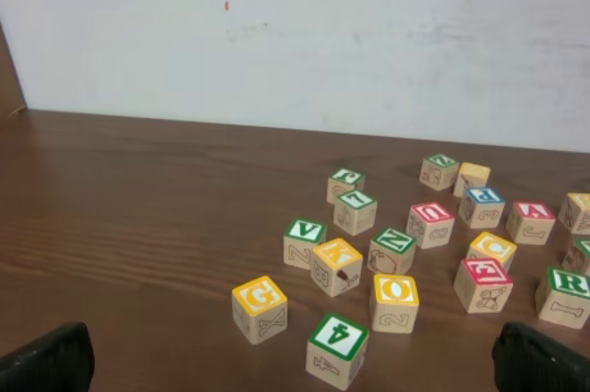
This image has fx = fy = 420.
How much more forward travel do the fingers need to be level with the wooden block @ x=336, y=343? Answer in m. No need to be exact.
Close to 0.12 metres.
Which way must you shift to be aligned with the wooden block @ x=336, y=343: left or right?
Easy: right.
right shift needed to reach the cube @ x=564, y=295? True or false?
True
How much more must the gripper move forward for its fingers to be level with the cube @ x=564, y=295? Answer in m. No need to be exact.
0.17 metres.
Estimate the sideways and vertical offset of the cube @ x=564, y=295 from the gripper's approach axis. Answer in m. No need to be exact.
To line the gripper up with the cube @ x=564, y=295 in its own frame, it should move 0.20 metres right and 0.12 metres down.
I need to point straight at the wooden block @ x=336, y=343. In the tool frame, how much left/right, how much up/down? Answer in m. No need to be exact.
Move the gripper 0.03 metres right and 0.12 metres down.
